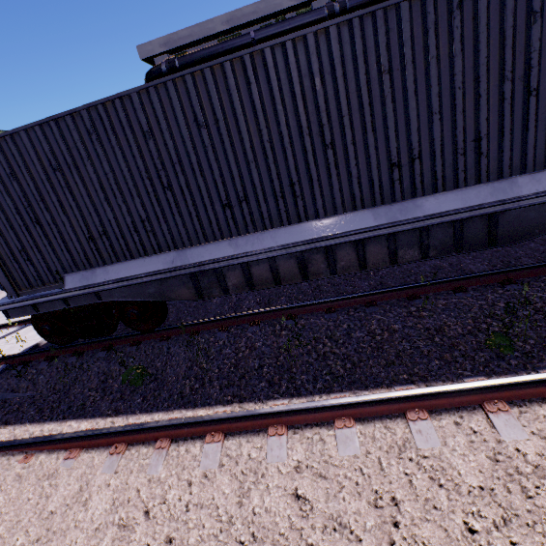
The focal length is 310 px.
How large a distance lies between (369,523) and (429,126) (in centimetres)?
445

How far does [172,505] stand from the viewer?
2.95 meters

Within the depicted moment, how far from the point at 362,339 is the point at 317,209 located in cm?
208

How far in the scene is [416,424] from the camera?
306 centimetres

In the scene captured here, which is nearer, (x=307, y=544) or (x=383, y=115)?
(x=307, y=544)

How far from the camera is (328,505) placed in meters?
2.63

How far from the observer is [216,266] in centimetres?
499

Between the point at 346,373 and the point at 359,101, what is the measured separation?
3.58m

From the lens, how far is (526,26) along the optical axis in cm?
363

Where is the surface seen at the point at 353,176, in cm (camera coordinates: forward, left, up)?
(444, -115, 139)

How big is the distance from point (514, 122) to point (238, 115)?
11.9 ft

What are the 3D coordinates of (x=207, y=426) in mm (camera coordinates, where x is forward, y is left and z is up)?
(3601, 764, -1782)

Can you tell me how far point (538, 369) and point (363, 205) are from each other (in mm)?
2817

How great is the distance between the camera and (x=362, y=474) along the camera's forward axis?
2802mm

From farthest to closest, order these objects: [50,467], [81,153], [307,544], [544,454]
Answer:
[81,153] → [50,467] → [544,454] → [307,544]

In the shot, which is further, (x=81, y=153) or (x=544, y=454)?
(x=81, y=153)

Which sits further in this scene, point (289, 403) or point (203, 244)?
point (203, 244)

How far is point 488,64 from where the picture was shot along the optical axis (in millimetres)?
3794

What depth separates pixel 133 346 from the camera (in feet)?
19.8

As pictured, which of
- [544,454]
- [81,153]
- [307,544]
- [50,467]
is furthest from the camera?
[81,153]

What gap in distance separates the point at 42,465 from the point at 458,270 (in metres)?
6.99

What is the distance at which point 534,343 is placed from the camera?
3779 mm

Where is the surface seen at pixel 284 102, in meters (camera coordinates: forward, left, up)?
(4.19, -0.16, 2.32)
